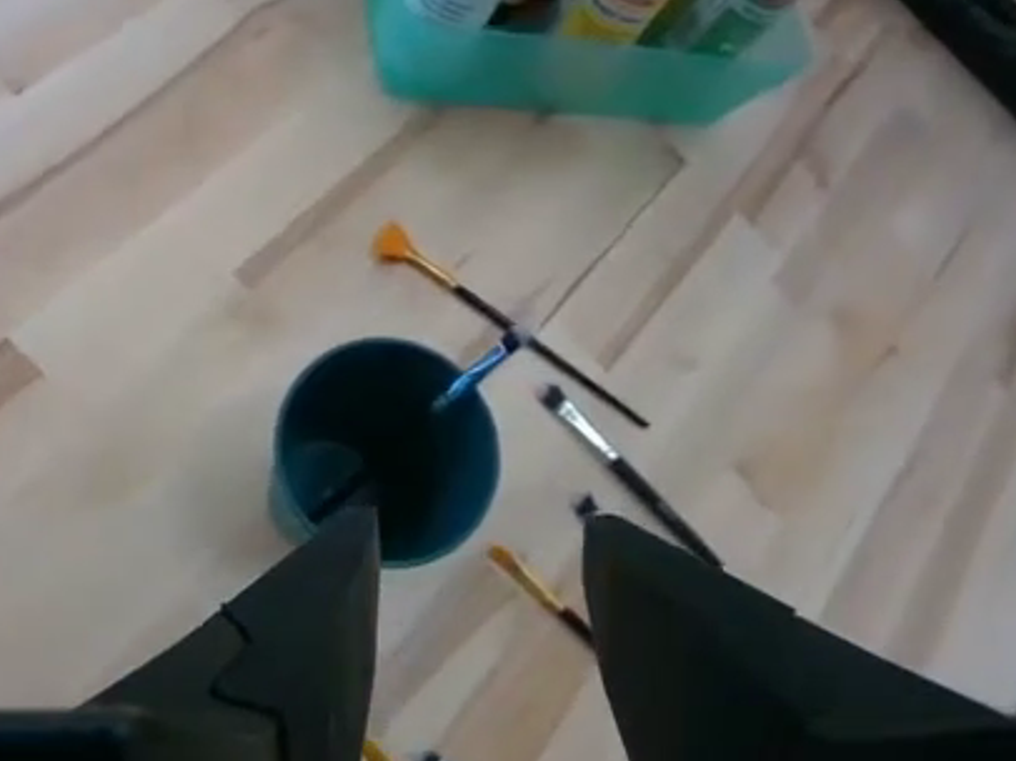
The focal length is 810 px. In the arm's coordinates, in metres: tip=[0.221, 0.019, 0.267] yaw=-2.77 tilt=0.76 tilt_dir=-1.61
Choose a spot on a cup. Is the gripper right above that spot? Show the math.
Cup: at (384, 454)
Going straight down, the gripper lands at: (212, 639)
Gap right in the image ≈ 0.067 m
Gap up in the image ≈ 0.081 m
Image right, in the arm's axes = (cos(yaw), sin(yaw)) = (cos(-2.77), sin(-2.77)) = (-0.932, -0.363)
Image up, in the arm's axes = (-sin(yaw), cos(yaw)) = (0.363, -0.932)
Move = gap right × image right + gap up × image up = 0.067 × (-0.932, -0.363) + 0.081 × (0.363, -0.932) = (-0.033, -0.100) m
New position = tip + move = (0.221, 0.019) + (-0.033, -0.100) = (0.188, -0.081) m
Distance to move = √((-0.033)² + (-0.100)²) = 0.105 m
Lined up (within 0.02 m)? 0.105 ≥ 0.02, so no
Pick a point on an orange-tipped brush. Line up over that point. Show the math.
Orange-tipped brush: at (469, 299)
Going straight down, the gripper lands at: (212, 639)
Gap right in the image ≈ 0.117 m
Gap up in the image ≈ 0.173 m
Image right, in the arm's axes = (cos(yaw), sin(yaw)) = (cos(-2.77), sin(-2.77)) = (-0.932, -0.363)
Image up, in the arm's axes = (-sin(yaw), cos(yaw)) = (0.363, -0.932)
Move = gap right × image right + gap up × image up = 0.117 × (-0.932, -0.363) + 0.173 × (0.363, -0.932) = (-0.046, -0.204) m
New position = tip + move = (0.221, 0.019) + (-0.046, -0.204) = (0.175, -0.185) m
Distance to move = √((-0.046)² + (-0.204)²) = 0.209 m
Lined up before moving (within 0.02 m)? 0.209 ≥ 0.02, so no
